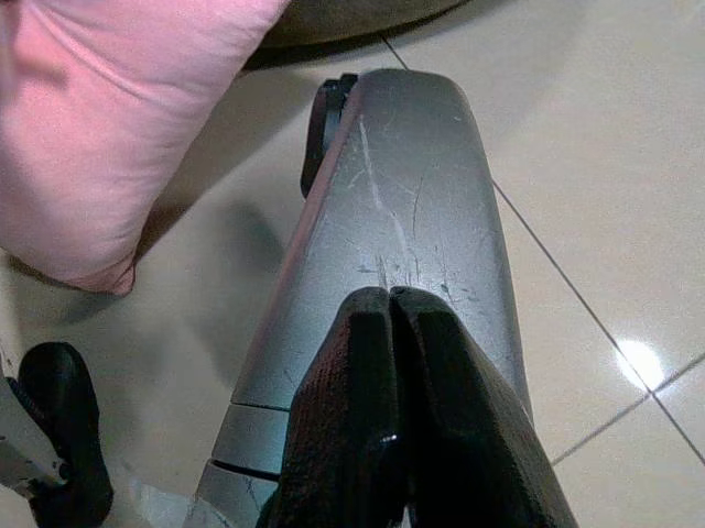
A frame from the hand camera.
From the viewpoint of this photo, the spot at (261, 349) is 11 centimetres away.
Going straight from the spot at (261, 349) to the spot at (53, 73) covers 33 centimetres.
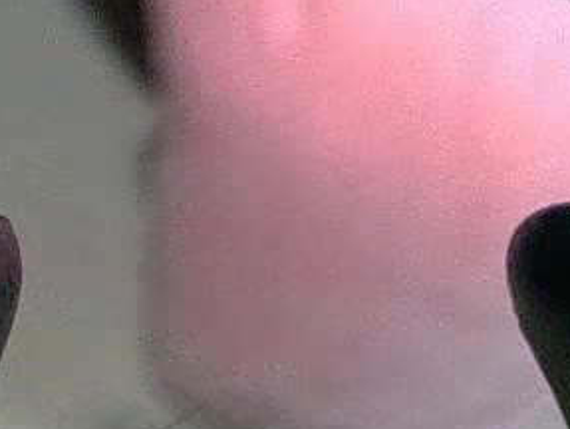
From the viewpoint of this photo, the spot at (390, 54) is 33 centimetres away.
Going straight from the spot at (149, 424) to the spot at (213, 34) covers 37 centimetres.
